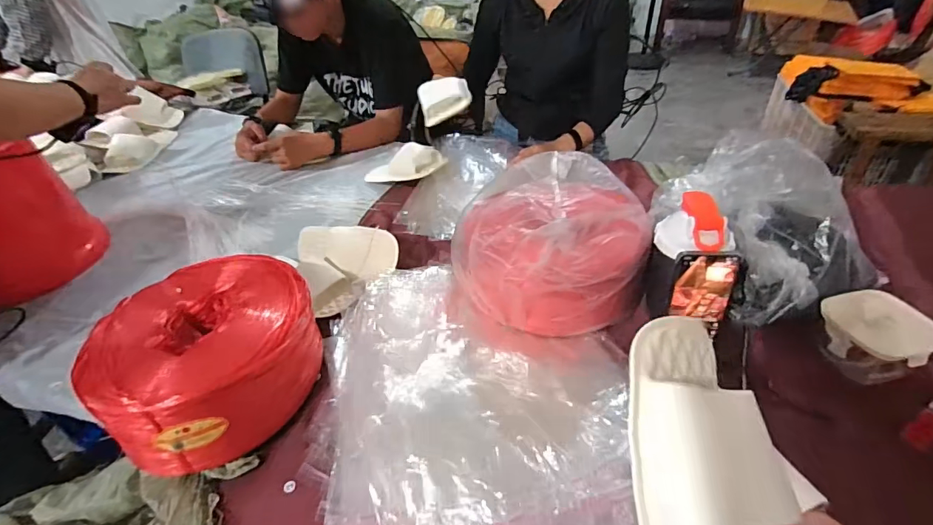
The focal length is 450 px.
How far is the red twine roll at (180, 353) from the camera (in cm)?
62.8
